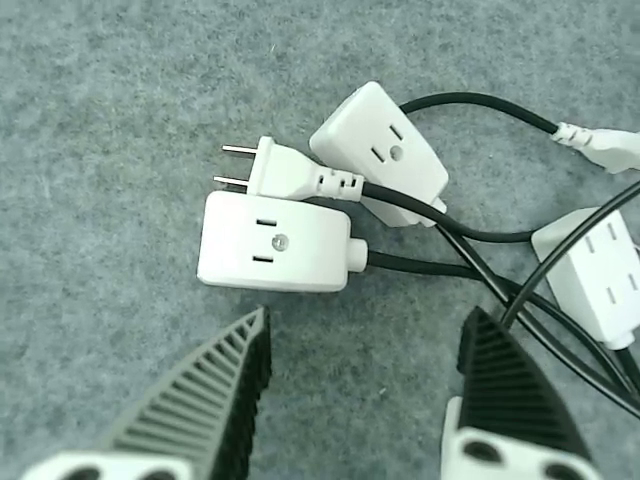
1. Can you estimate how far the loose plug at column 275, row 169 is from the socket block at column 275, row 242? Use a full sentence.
The socket block at column 275, row 242 and the loose plug at column 275, row 169 are 1.0 in apart.
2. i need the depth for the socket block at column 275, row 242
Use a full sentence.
The socket block at column 275, row 242 has a depth from the camera of 5.9 in.
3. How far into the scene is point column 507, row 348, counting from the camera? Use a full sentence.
In camera coordinates, point column 507, row 348 has a depth of 4.0 in.
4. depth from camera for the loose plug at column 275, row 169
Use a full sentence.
The depth at the loose plug at column 275, row 169 is 6.2 in.
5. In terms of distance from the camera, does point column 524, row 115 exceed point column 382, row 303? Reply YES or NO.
YES
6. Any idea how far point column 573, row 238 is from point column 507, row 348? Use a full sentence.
Point column 573, row 238 and point column 507, row 348 are 3.4 in apart.
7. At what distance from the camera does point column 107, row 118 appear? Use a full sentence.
Seen from the camera, point column 107, row 118 lies at a depth of 6.5 in.
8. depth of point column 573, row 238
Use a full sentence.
Measured from the camera, point column 573, row 238 is 6.6 in away.
